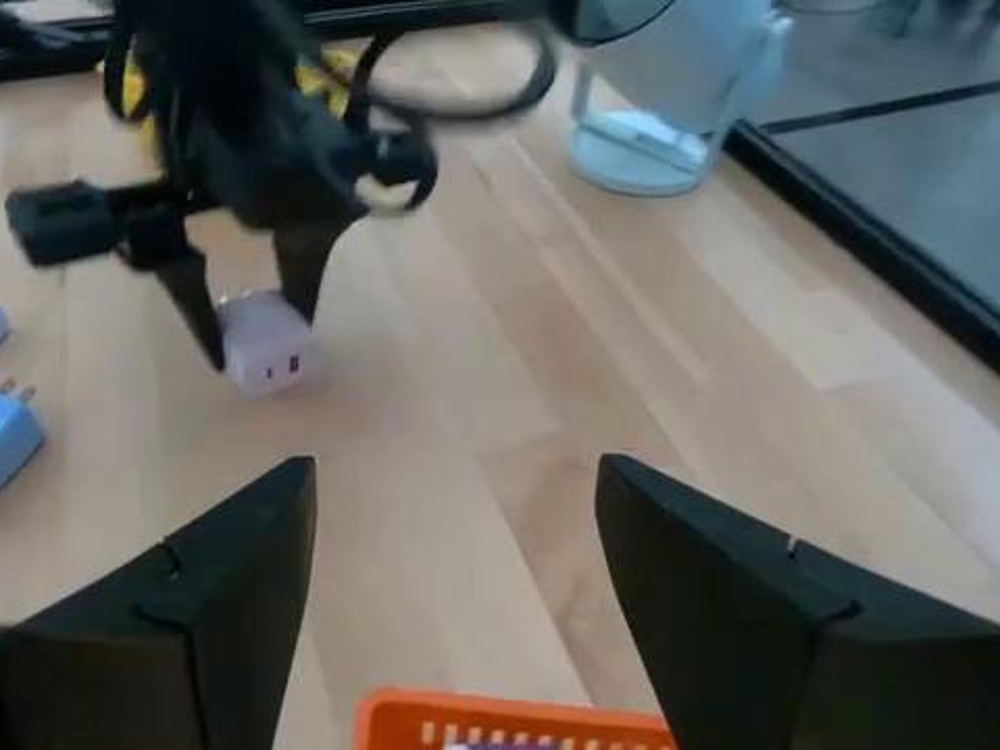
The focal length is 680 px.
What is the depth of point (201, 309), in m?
0.30
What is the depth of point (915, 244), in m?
0.41
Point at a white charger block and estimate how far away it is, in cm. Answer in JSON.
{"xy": [271, 355], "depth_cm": 32.8}
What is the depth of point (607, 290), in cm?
40.7
